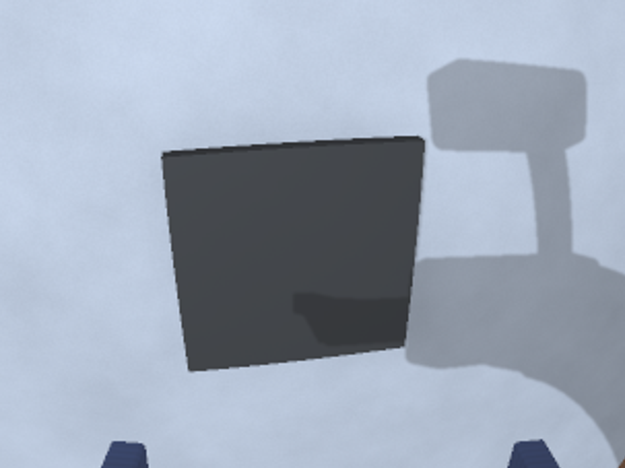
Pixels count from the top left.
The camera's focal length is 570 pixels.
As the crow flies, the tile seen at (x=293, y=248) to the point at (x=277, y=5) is 7.7 cm.
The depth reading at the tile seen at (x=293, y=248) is 18.6 cm.
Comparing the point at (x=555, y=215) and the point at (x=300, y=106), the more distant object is the point at (x=555, y=215).
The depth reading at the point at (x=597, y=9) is 17.4 cm.
